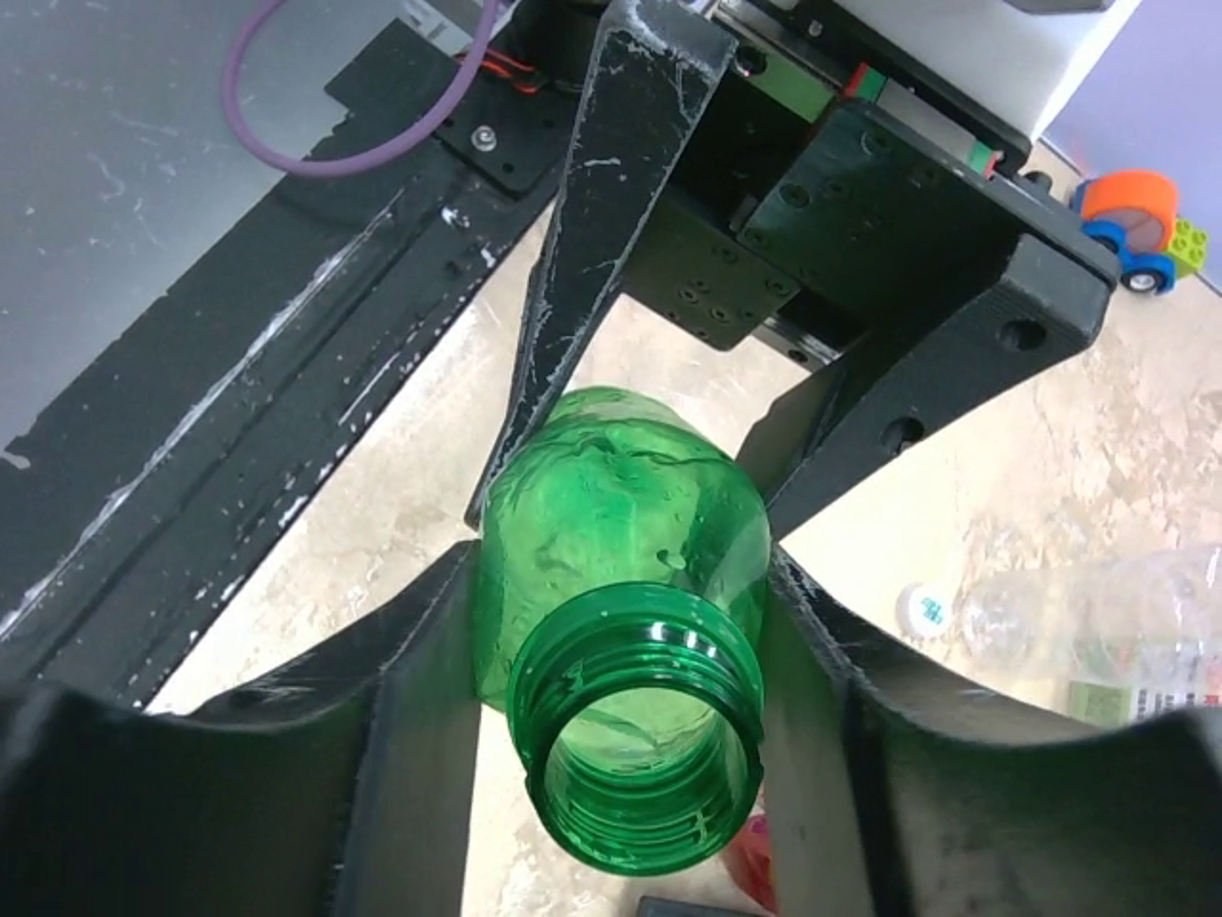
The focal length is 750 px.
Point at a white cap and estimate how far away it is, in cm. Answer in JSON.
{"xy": [927, 612], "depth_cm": 43.7}
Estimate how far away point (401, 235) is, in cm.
39.6
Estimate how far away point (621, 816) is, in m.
0.091
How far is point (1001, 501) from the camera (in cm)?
48.5
